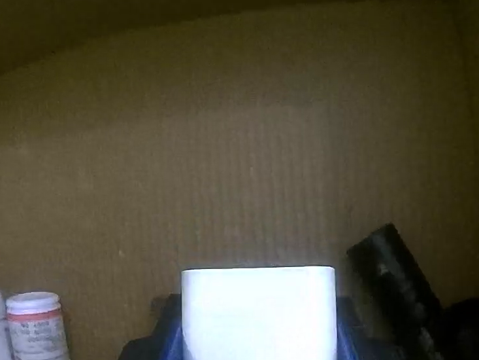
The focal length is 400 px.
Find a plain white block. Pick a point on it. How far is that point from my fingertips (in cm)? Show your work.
Where the fingertips would meet: pixel (265, 316), depth: about 12.9 cm
Plain white block: pixel (259, 332), depth: about 9.8 cm
Ahead = object depth - fingertip depth = 9.8 - 12.9 = -3.1 cm
Right of the fingertips: about -0.2 cm
Down from the fingertips: about -0.5 cm
Distance = sqrt(ahead^2 + right^2 + down^2) = sqrt((-3.1)^2 + (-0.2)^2 + (-0.5)^2) = 3.1 cm
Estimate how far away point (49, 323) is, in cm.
15.4
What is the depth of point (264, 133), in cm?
15.4
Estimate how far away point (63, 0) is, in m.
0.13
